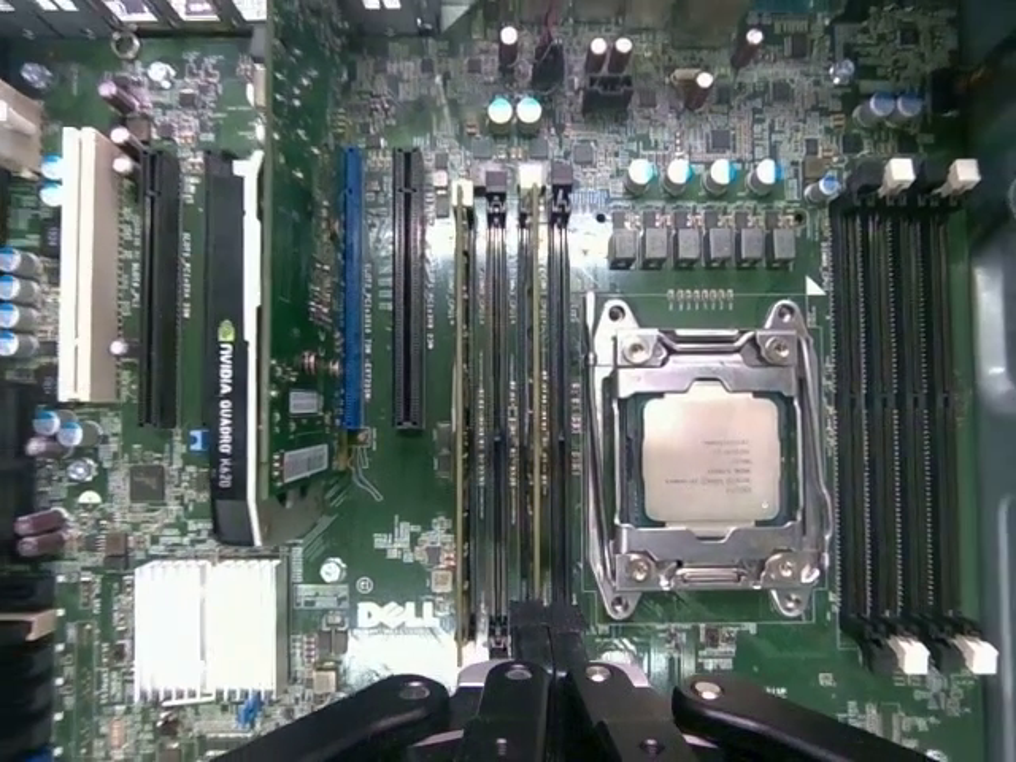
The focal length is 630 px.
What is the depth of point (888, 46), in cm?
21.1
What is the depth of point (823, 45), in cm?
21.1
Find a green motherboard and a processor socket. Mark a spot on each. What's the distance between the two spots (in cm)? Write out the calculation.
Green motherboard: at (396, 538), depth ≈ 20.4 cm
Processor socket: at (710, 453), depth ≈ 19.8 cm
Gap in the image plane ≈ 10.4 cm
Depth gap = 20.4 - 19.8 = 0.6 cm
Straight-line distance = √(gap in the image plane² + depth gap²) = √(10.4² + 0.6²) = 10.4 cm
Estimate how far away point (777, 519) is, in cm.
20.0
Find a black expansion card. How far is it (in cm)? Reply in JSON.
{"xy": [232, 319], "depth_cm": 13.7}
